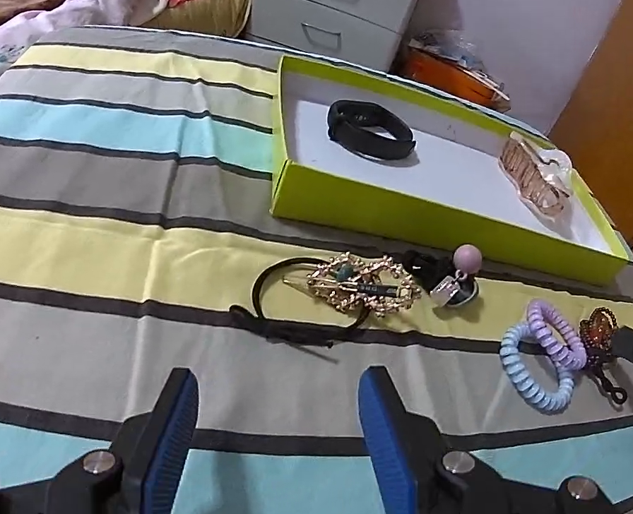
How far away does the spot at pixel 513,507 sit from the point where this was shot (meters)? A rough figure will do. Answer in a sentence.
Measured from the camera, the spot at pixel 513,507 is 0.07 meters away.
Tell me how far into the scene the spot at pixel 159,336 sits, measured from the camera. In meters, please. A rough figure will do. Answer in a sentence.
The camera is separated from the spot at pixel 159,336 by 0.16 meters.
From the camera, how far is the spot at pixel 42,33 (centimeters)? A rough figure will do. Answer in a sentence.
Along the camera's viewing axis, the spot at pixel 42,33 is 42 centimeters out.
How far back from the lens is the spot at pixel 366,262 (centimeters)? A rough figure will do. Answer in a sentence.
The spot at pixel 366,262 is at a depth of 22 centimeters.
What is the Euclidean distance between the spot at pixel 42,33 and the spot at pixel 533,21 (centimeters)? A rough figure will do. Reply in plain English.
Straight-line distance, the spot at pixel 42,33 to the spot at pixel 533,21: 141 centimeters.
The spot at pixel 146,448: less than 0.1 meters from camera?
yes
